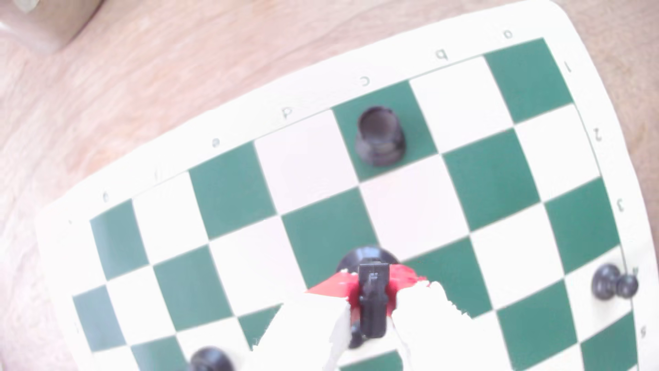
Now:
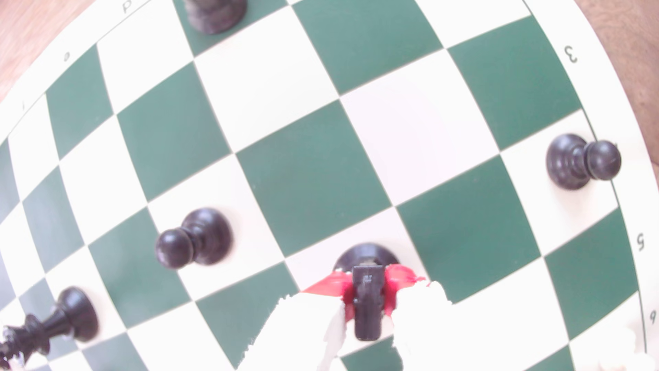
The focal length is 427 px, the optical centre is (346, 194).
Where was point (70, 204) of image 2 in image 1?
[221, 280]
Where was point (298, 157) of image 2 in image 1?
[437, 274]
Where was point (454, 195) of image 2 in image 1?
[532, 304]
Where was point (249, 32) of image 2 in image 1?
[406, 172]
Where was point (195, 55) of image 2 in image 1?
[360, 182]
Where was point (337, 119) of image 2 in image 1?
[467, 249]
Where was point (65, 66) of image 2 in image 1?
[215, 152]
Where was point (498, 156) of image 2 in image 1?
[563, 279]
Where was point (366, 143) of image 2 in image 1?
[483, 268]
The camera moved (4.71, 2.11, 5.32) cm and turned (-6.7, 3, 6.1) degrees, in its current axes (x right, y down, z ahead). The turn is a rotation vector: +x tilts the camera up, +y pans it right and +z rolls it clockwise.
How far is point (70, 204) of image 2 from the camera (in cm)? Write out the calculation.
In image 1: (221, 280)
Lens distortion: too large to triangulate
Depth ≈ 13.7 cm
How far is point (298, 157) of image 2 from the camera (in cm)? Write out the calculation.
In image 1: (437, 274)
Lens distortion: small
Corrected for the turn = (437, 274) rotated by (6.7, -3, -6.1) degrees = (418, 214)
Parallax in x = 418 - 298 = 120 px
Pixels from centre = 418 - 346 = 72 px
Depth = (focal length * move right - pixels from centre * move ahead) / parallax = (427 * 4.71 - 72 * 5.32) / 120 = (2011.17 - 383.04) / 120 = 1628.13 / 120 = 13.6 cm
